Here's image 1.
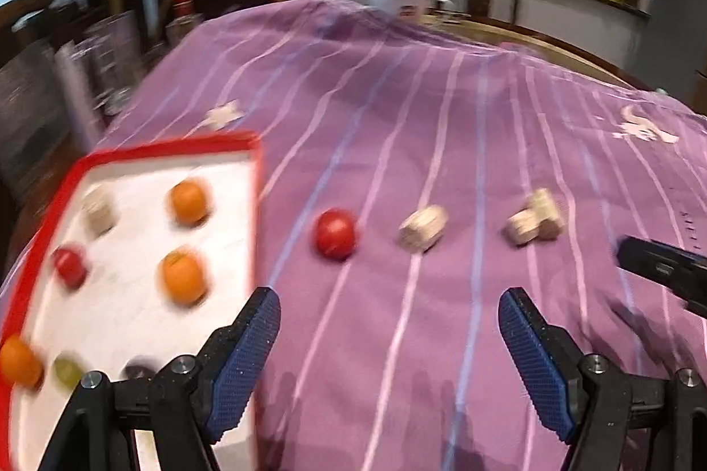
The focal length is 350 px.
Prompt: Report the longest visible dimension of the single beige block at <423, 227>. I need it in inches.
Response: 1.5

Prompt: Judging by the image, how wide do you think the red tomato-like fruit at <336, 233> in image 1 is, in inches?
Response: 1.2

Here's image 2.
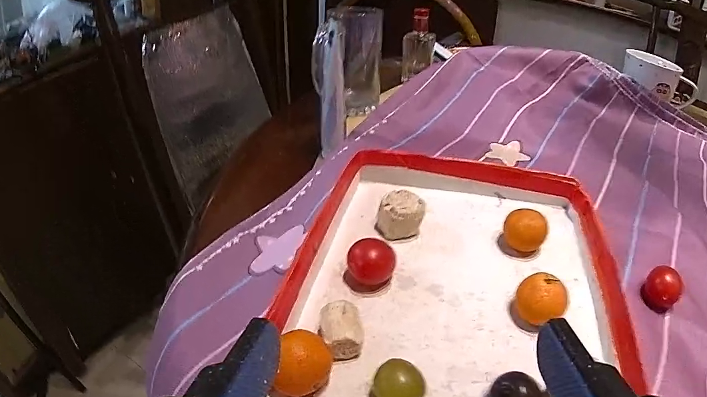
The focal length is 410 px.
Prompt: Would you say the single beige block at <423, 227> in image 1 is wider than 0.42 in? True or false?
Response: true

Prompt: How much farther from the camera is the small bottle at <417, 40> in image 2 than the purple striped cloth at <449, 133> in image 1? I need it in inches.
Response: 12.2

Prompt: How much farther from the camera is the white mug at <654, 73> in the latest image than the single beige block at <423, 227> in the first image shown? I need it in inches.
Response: 11.5

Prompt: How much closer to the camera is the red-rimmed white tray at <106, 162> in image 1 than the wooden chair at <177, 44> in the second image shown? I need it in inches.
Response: 9.3

